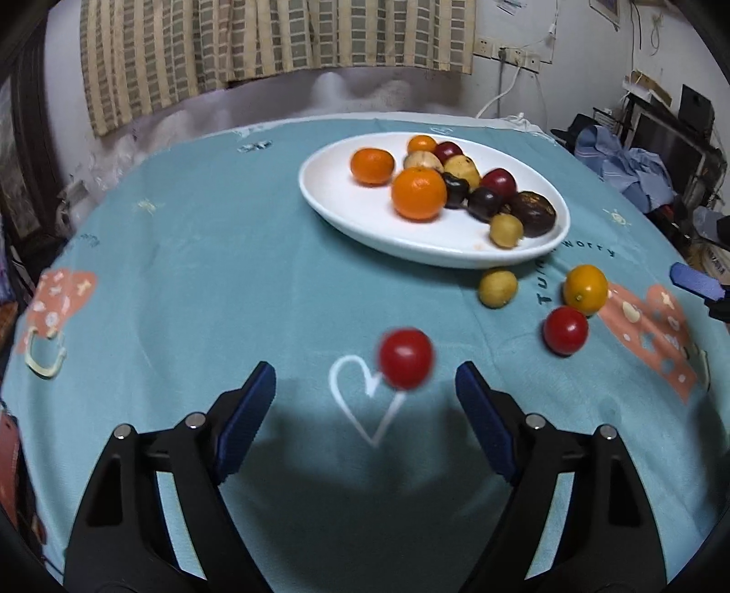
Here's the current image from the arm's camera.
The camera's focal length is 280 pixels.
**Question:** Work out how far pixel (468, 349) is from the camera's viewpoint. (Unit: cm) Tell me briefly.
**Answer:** The distance between the lens and pixel (468, 349) is 14.9cm.

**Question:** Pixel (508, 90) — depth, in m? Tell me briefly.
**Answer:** The camera sees pixel (508, 90) at a depth of 0.817m.

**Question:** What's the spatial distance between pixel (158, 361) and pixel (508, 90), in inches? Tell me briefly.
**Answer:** Between pixel (158, 361) and pixel (508, 90), the distance is 51.5in.

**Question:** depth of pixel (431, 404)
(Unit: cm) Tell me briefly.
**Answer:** Pixel (431, 404) is at a depth of 12.8cm.

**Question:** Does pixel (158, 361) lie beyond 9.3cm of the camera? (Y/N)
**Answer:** Y

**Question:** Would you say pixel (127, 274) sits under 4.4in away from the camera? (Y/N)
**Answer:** N

